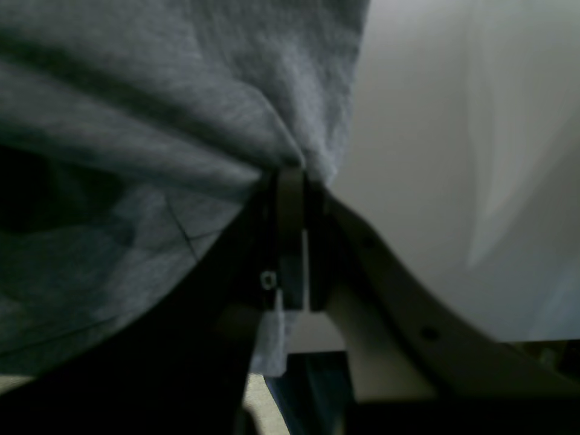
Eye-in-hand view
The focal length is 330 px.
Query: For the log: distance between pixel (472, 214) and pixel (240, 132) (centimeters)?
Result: 21.2 cm
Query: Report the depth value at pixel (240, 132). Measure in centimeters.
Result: 12.8 cm
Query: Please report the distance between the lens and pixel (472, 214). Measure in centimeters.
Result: 25.8 cm
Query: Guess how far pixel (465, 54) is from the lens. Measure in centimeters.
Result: 21.6 cm
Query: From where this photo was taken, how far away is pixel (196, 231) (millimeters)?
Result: 149 mm
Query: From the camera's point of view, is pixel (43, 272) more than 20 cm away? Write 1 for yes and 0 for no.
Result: 0
